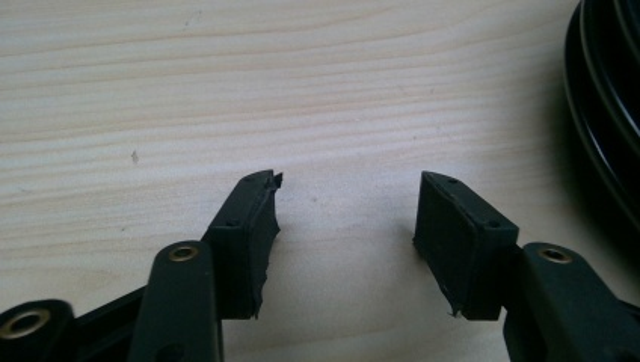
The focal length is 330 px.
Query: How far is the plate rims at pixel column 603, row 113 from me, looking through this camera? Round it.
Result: I'd say 10 cm.
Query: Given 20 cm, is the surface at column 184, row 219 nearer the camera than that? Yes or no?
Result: Yes
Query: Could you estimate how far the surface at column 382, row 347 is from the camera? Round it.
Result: Somewhere near 10 cm.
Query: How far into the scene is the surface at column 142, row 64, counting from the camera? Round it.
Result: Approximately 15 cm.
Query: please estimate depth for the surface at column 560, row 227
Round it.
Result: The surface at column 560, row 227 sits about 11 cm away.
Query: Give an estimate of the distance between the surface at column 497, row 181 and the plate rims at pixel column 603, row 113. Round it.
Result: Around 4 cm.
